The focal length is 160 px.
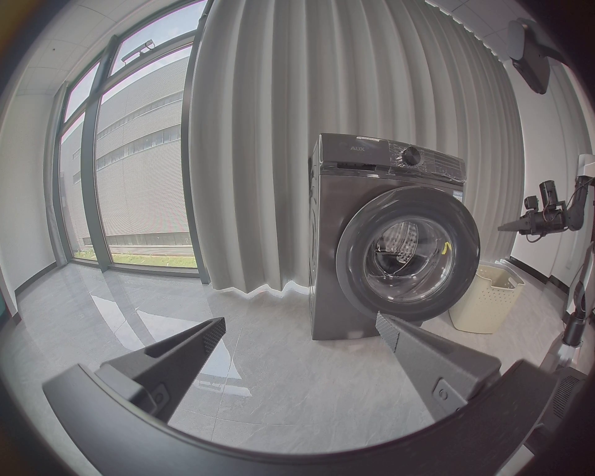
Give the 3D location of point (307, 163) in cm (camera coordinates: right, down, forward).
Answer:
(6.0, -38.5, 78.3)

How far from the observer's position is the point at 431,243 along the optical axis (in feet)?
1.681

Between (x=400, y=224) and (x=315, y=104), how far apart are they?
73.8 cm

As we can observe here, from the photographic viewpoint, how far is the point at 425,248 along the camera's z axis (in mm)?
522

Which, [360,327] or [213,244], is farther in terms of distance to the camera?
[213,244]

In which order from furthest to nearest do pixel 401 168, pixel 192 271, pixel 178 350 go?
pixel 192 271 > pixel 401 168 > pixel 178 350

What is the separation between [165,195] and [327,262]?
4.263 ft

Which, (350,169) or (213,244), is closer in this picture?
(350,169)

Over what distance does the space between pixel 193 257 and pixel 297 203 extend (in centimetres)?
102.1

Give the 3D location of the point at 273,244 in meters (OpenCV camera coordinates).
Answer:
(-0.129, 0.039, 0.927)

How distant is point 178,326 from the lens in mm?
701

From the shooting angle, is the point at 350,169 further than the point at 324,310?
No

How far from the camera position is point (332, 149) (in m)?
0.416

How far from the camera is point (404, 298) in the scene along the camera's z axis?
0.581 meters

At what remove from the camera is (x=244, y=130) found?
0.725 m

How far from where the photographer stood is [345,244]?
1.584ft

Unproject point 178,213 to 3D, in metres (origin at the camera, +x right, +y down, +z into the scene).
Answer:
(-0.924, -0.190, 1.082)

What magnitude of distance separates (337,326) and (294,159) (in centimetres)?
84.4

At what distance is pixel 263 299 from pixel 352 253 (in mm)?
712

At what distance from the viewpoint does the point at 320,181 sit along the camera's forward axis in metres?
0.451

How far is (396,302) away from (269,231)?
0.723 metres

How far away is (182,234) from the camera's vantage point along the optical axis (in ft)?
3.803

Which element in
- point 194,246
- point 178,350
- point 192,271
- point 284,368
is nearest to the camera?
point 178,350
